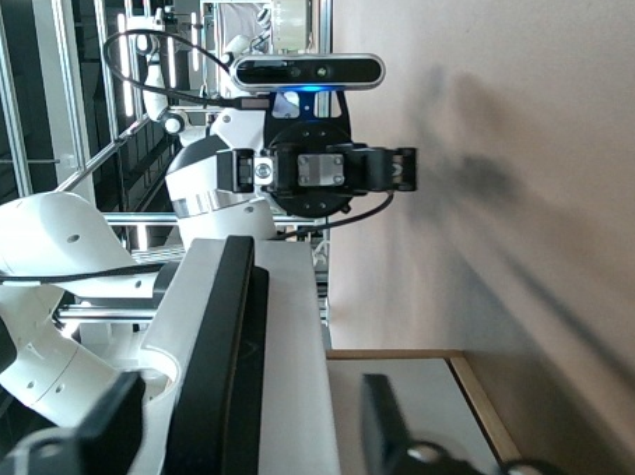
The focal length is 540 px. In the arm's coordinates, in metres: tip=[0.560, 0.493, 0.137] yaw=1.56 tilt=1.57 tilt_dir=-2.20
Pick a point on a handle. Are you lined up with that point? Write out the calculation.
Handle: at (217, 382)
Going straight down, the gripper lands at: (254, 397)
Gap right in the picture ≈ -0.006 m
Gap up in the picture ≈ 0.006 m
Picture right, in the arm's axes = (cos(yaw), sin(yaw)) = (cos(1.56), sin(1.56)) = (0.011, 1.000)
Picture up, in the arm's axes = (-sin(yaw), cos(yaw)) = (-1.000, 0.011)
Move = gap right · picture right + gap up · picture up = -0.006 · (0.011, 1.000) + 0.006 · (-1.000, 0.011) = (-0.006, -0.006) m
New position = tip + move = (0.560, 0.493) + (-0.006, -0.006) = (0.554, 0.487) m
Length of the move = √((-0.006)² + (-0.006)²) = 0.008 m
Lined up (within 0.02 m)? 0.008 < 0.02, so yes
